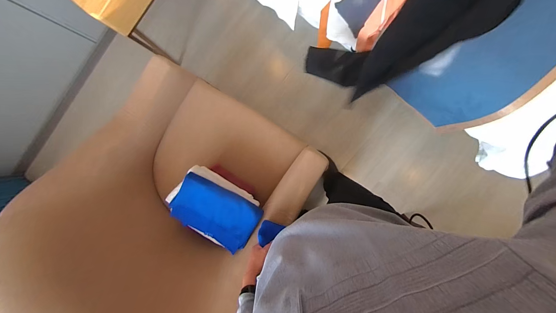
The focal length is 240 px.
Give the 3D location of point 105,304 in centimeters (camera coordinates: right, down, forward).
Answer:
(-51.2, 43.8, 72.1)

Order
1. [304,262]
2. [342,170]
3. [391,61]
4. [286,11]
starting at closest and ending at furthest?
[304,262]
[391,61]
[286,11]
[342,170]

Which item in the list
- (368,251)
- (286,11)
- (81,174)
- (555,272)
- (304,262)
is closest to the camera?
(555,272)

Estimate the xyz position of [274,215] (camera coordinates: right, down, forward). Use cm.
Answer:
(-1.1, 20.6, 85.2)

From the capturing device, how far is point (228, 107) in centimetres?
102.2

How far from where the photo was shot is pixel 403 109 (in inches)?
54.45

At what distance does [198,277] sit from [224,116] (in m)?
0.629

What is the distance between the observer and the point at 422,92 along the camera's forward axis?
1020mm

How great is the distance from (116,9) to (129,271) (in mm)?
970

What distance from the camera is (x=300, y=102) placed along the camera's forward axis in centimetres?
146.4

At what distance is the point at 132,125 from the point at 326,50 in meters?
0.768

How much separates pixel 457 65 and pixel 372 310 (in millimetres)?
919

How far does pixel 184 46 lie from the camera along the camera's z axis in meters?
1.513

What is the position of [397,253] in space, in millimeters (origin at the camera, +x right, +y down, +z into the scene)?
(133, 108, 272)

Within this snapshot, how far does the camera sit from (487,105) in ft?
2.703

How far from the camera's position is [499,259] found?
0.214 metres

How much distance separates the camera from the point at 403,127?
138.6 cm

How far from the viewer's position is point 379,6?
777 millimetres

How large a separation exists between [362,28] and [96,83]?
60.49 inches

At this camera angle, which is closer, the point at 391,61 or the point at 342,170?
the point at 391,61

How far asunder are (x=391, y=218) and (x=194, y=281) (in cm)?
74.3

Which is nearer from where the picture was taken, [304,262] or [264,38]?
[304,262]
